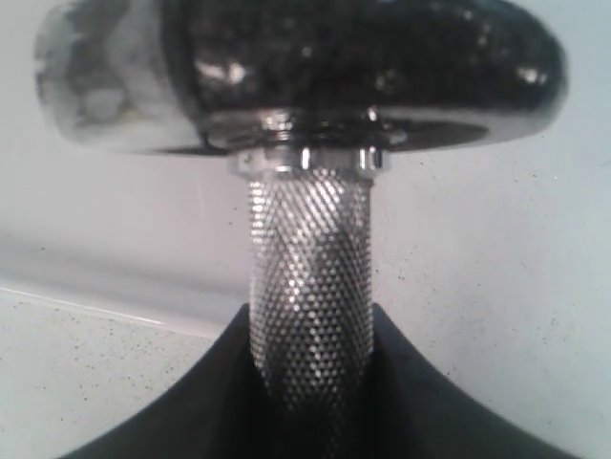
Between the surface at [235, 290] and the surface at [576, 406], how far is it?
0.146 m

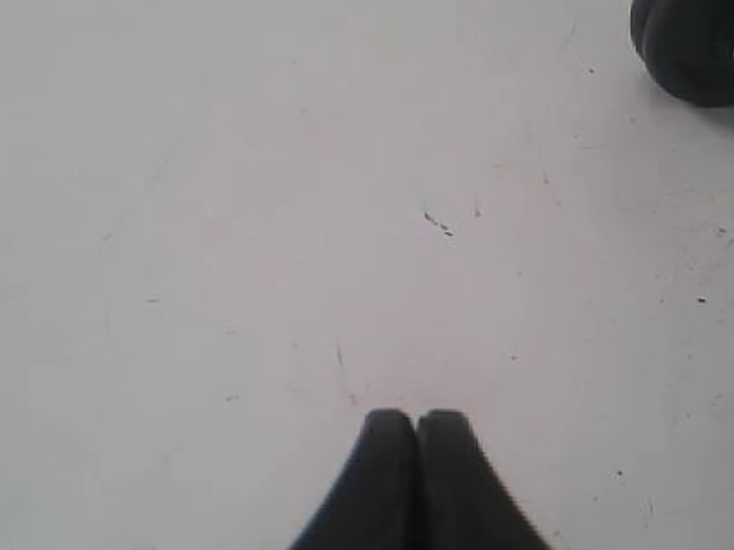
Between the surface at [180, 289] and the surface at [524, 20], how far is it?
0.221 m

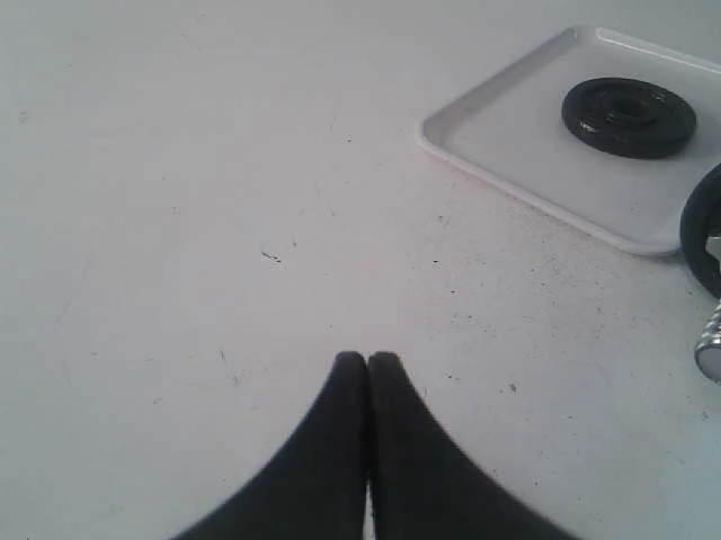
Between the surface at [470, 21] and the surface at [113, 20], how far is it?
0.352 m

